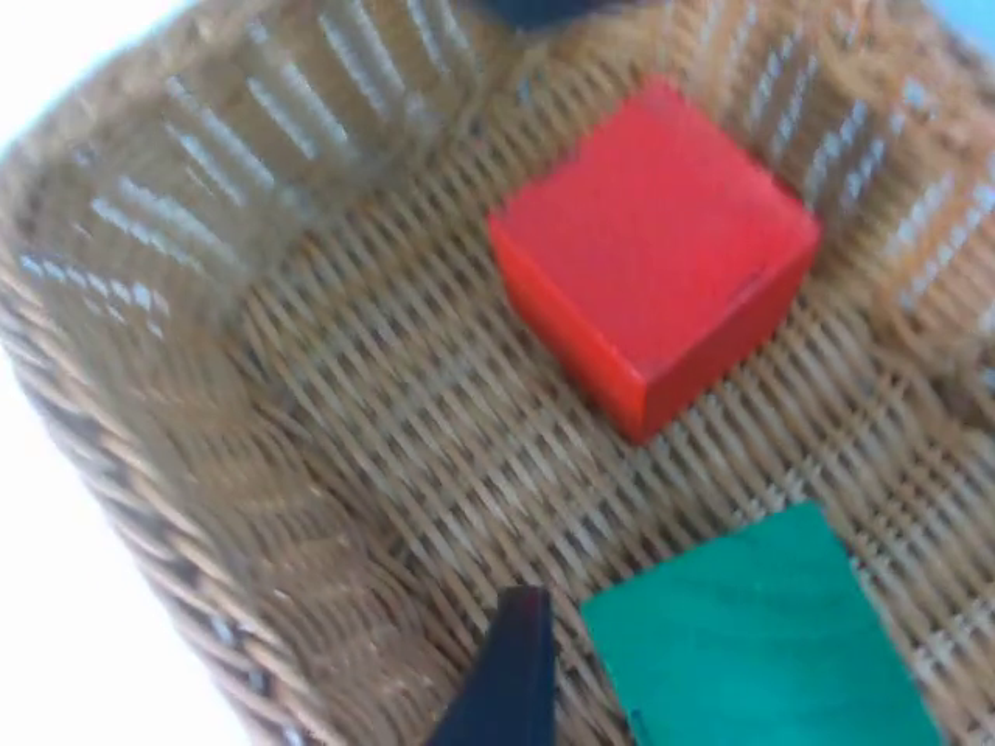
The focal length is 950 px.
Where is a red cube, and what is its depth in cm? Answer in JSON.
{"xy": [653, 249], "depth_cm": 19.3}
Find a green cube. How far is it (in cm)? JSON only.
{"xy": [762, 637], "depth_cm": 17.3}
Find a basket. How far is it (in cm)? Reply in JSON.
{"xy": [187, 389], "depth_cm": 22.8}
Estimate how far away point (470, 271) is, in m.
0.253
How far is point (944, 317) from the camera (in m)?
0.221
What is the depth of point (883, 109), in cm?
20.4
